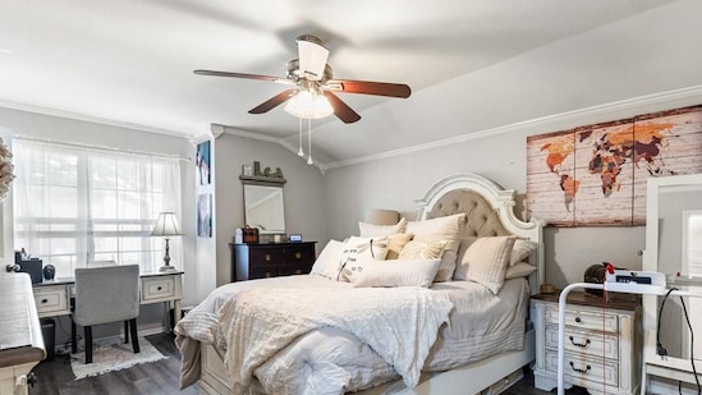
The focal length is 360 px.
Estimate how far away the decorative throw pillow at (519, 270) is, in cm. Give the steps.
Edge pixels: (505, 273), (536, 268)
Actual span: about 24.4 cm
Apparent span = sqrt((536 - 505)^2 + (273 - 268)^2) = 31 px
Depth = focal length * actual span / apparent span = 360 * 24.4 / 31 = 283.4 cm
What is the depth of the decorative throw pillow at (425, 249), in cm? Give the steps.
Edge pixels: (401, 249), (445, 249)
Actual span: about 33.2 cm
Apparent span = 445 - 401 = 44 px
Depth = focal length * actual span / apparent span = 360 * 33.2 / 44 = 271.6 cm
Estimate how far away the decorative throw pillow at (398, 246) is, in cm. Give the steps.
Edge pixels: (387, 239), (412, 239)
Actual span: about 20.9 cm
Apparent span = 412 - 387 = 25 px
Depth = focal length * actual span / apparent span = 360 * 20.9 / 25 = 301.0 cm
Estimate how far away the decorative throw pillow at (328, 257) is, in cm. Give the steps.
Edge pixels: (333, 239), (324, 277)
Actual span: about 35.0 cm
Apparent span = sqrt((333 - 324)^2 + (277 - 239)^2) = 39 px
Depth = focal length * actual span / apparent span = 360 * 35.0 / 39 = 323.1 cm
